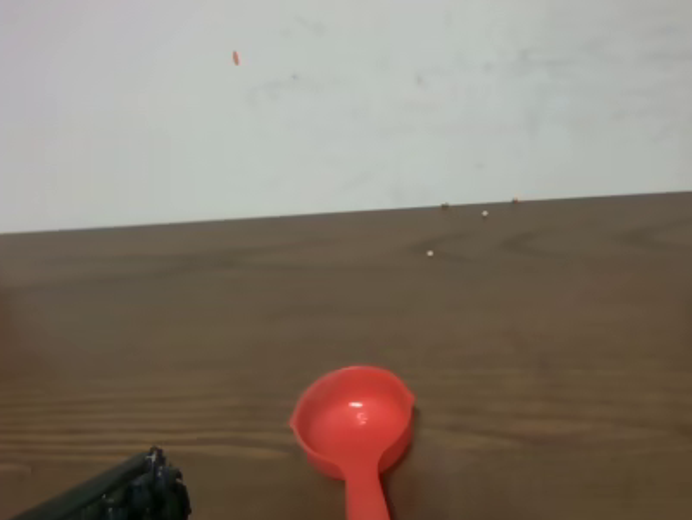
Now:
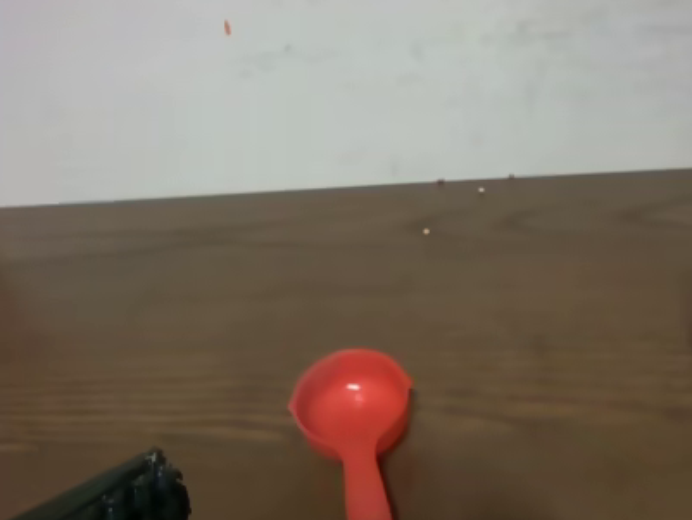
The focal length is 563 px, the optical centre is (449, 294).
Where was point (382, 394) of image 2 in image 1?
[384, 412]
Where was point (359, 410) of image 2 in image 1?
[362, 427]
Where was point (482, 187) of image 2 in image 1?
[485, 211]
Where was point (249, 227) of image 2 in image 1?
[253, 250]
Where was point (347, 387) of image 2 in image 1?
[349, 405]
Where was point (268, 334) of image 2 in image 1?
[270, 353]
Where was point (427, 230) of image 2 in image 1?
[430, 252]
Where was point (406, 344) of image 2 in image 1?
[409, 363]
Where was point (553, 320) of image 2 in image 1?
[557, 338]
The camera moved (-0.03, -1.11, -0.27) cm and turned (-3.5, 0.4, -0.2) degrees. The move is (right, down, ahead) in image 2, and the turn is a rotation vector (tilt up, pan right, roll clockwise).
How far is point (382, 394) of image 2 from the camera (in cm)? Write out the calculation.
Same point in image 1: (384, 412)
Lens distortion: small
With the camera's turn undone = (384, 412) rotated by (3.5, -0.4, 0.2) degrees = (380, 376)
Disparity in y = 376 - 394 = -18 px
Pixels from centre = 376 - 294 = 82 px
Depth = (focal length * move down - pixels from centre * move ahead) / disparity = (563 * (-1.11) - 82 * (-0.27)) / (-18) = (-624.93 - (-22.14)) / (-18) = -602.79 / (-18) = 33.5 cm
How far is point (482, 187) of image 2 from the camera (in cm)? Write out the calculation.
Same point in image 1: (485, 211)
Lens distortion: small
With the camera's turn undone = (485, 211) rotated by (3.5, -0.4, 0.2) degrees = (482, 176)
Disparity in y = 176 - 187 = -11 px
Pixels from centre = 176 - 294 = -118 px
Depth = (focal length * move down - pixels from centre * move ahead) / disparity = (563 * (-1.11) - (-118) * (-0.27)) / (-11) = (-624.93 - 31.86) / (-11) = -656.79 / (-11) = 59.7 cm
